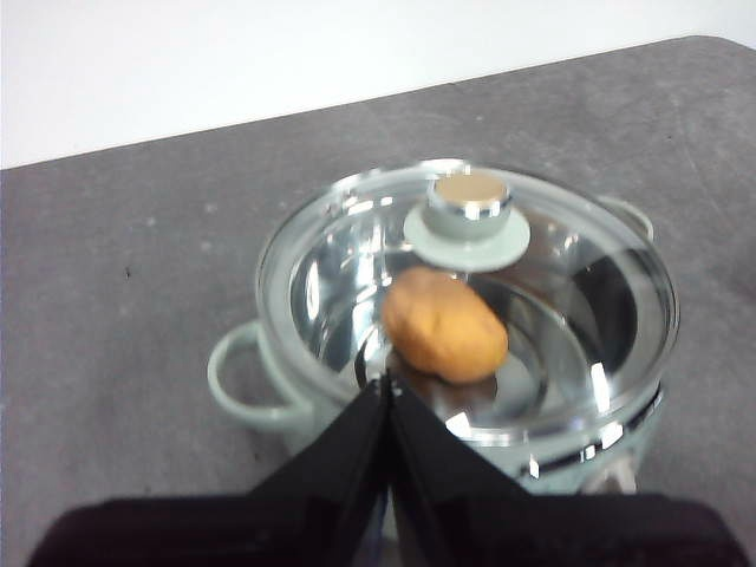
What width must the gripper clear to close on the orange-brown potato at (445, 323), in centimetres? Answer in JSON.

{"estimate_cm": 8.4}

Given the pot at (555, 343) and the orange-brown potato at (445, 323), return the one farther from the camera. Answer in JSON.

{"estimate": "pot"}

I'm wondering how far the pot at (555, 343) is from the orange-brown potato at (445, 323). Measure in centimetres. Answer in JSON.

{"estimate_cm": 12.7}

